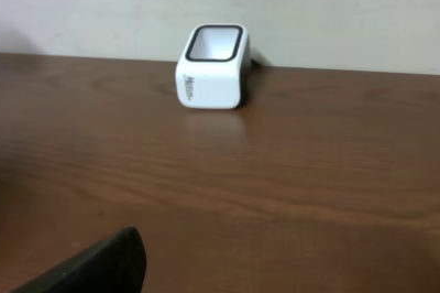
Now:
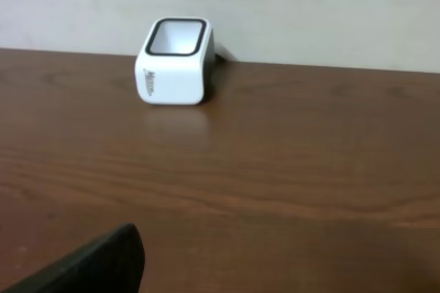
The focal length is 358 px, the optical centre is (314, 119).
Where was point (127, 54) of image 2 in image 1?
[168, 60]
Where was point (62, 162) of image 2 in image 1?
[109, 163]
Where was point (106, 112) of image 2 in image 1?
[148, 116]
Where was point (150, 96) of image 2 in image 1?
[189, 100]
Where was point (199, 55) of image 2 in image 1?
[236, 61]
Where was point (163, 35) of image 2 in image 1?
[202, 41]
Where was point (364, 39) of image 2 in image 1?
[399, 43]
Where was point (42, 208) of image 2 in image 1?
[92, 206]
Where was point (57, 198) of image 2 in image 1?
[105, 197]
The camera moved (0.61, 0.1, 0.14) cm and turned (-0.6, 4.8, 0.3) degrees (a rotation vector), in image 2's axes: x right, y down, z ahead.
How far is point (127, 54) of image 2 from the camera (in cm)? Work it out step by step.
Match in image 1: (168, 60)
Lens distortion: small
Corrected for the turn = (168, 60) rotated by (0.6, -4.8, -0.3) degrees = (131, 55)
Disparity in x = 131 - 127 = 4 px, too small to triangulate
Estimated depth ≈ 60.7 cm
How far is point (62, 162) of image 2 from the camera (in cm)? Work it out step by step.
Match in image 1: (109, 163)
Lens distortion: small
Corrected for the turn = (109, 163) rotated by (0.6, -4.8, -0.3) degrees = (68, 163)
Disparity in x = 68 - 62 = 6 px, too small to triangulate
Estimated depth ≈ 37.9 cm
